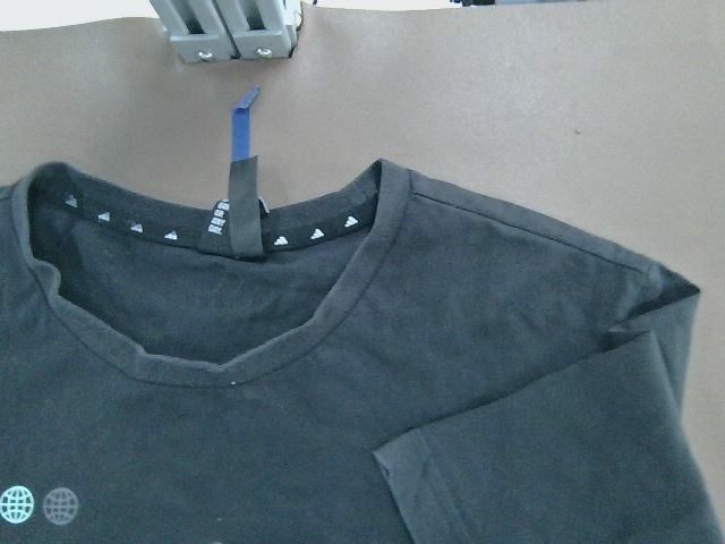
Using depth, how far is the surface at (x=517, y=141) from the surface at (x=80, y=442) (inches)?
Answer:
~10.9 in
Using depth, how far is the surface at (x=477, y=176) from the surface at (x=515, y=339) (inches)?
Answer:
~3.5 in
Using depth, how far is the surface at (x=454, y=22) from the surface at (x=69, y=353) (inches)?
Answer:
~11.0 in
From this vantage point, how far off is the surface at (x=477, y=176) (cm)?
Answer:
~28.6 cm
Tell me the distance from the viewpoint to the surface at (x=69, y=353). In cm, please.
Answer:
~27.4 cm
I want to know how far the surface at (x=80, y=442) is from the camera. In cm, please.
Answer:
~26.4 cm
